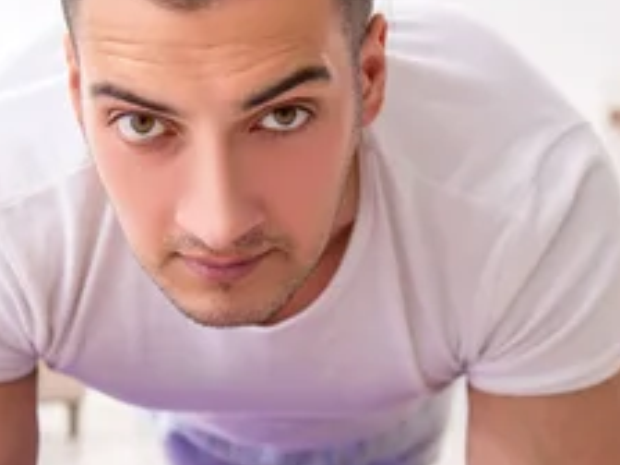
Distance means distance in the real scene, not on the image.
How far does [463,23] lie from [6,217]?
459 millimetres

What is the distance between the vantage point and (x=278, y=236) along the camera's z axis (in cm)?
98

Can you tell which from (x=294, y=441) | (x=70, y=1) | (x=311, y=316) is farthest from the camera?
(x=294, y=441)

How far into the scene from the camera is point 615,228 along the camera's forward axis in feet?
3.96

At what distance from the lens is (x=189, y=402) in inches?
55.3

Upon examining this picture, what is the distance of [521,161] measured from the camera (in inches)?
47.1

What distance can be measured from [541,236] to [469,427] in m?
0.18

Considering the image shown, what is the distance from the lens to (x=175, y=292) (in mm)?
995

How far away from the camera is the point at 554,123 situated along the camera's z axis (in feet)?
4.09

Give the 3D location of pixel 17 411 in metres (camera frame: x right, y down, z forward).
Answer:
(-0.25, 0.15, 1.22)

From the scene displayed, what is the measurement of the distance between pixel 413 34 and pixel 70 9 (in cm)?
40

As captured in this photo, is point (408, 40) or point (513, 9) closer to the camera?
point (408, 40)

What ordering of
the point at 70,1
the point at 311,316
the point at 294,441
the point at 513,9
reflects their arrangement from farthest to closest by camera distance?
the point at 513,9 > the point at 294,441 > the point at 311,316 > the point at 70,1

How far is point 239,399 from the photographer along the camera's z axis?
1.37 metres

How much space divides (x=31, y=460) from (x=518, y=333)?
426 millimetres

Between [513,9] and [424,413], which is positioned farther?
[513,9]

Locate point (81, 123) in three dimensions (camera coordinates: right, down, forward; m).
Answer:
(-0.17, -0.08, 1.07)

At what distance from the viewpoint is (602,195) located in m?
1.21

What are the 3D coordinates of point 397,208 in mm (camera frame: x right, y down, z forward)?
(70, -18, 1177)

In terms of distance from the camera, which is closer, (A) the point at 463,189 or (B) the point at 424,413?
(A) the point at 463,189

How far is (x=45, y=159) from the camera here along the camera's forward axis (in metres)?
1.15

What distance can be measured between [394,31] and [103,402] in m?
5.09

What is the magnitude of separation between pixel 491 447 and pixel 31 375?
401 millimetres
